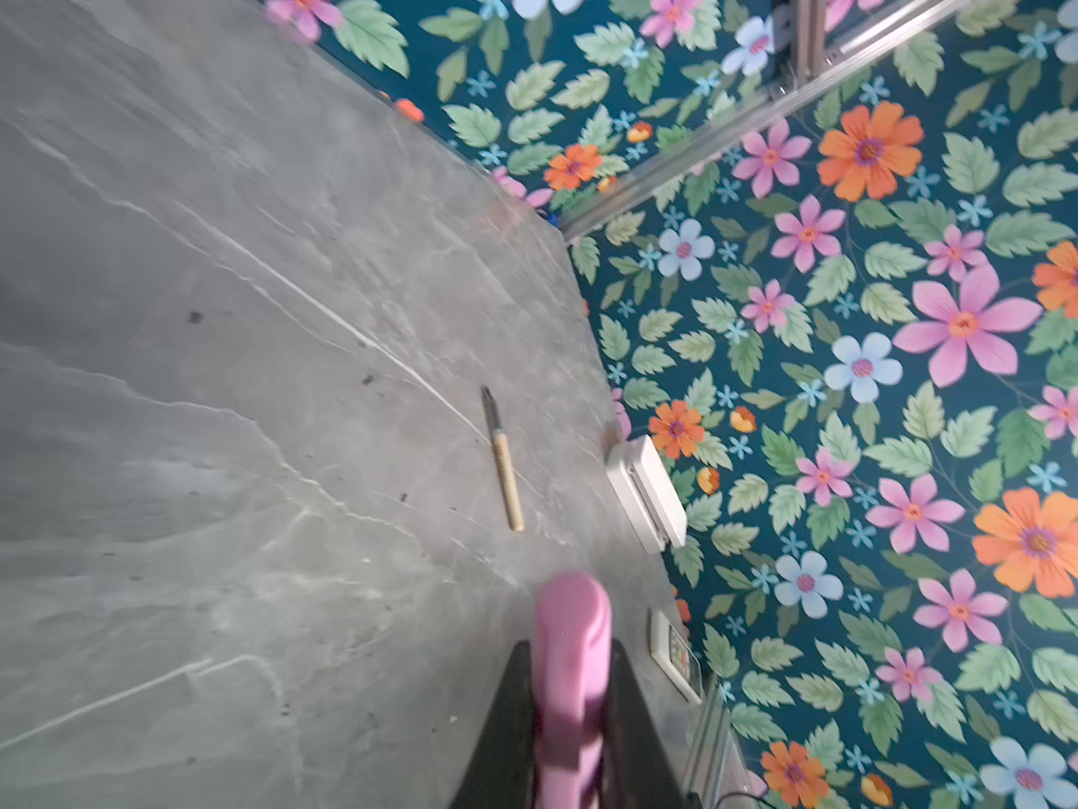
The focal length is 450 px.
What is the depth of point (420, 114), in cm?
49.2
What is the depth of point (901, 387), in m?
0.599
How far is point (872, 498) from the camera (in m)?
0.618
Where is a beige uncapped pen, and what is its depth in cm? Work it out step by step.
Pixel: (502, 463)
Opposite edges: (487, 387), (519, 531)
Span in pixels = √((519 − 487)² + (531 − 387)²) = 148 px
Actual span ≈ 12.5 cm
Distance = focal length × actual span ÷ span in pixels = 450 × 12.5 ÷ 148 = 38.0 cm
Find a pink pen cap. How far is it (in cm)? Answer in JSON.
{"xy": [571, 652], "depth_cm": 7.0}
